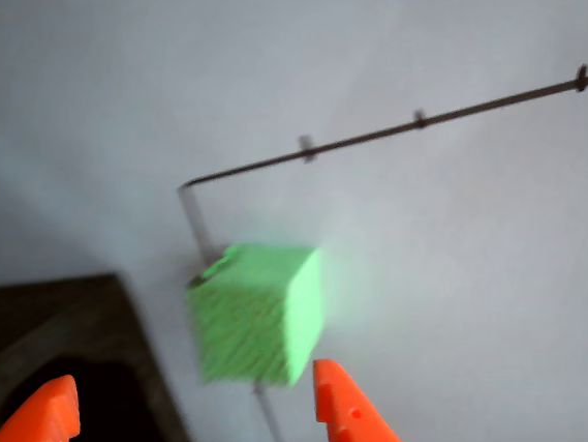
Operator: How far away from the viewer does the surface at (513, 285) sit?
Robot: Approximately 4.6 in.
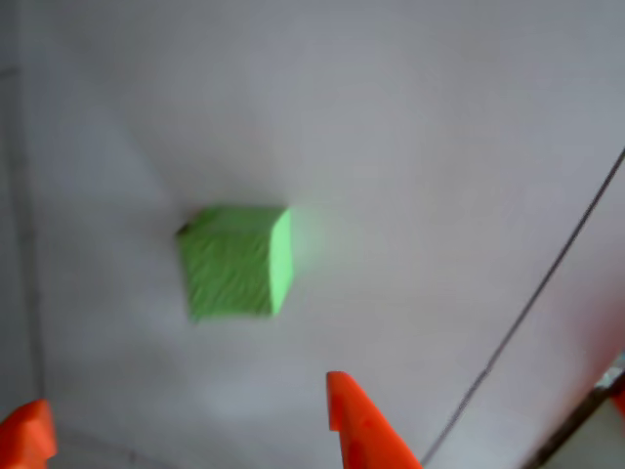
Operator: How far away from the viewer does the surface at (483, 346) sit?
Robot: Approximately 6.3 in.
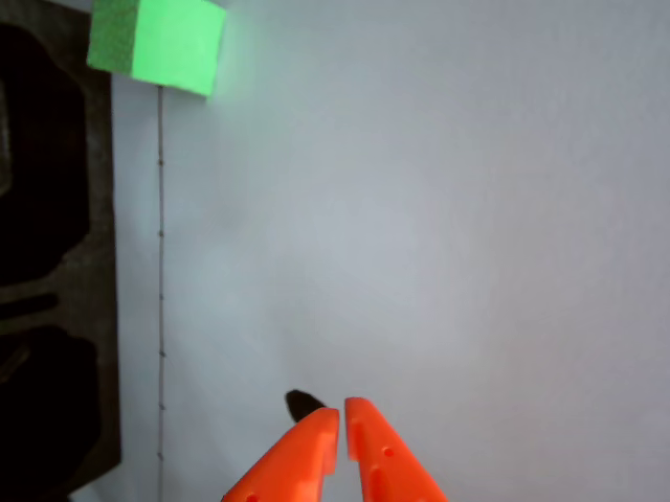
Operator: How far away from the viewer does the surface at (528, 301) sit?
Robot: Approximately 4.0 in.
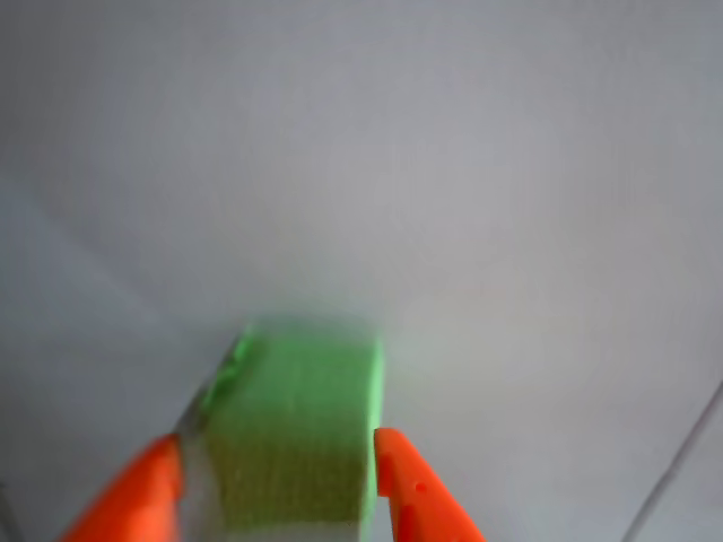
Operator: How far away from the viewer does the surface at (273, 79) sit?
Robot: Approximately 3.7 in.
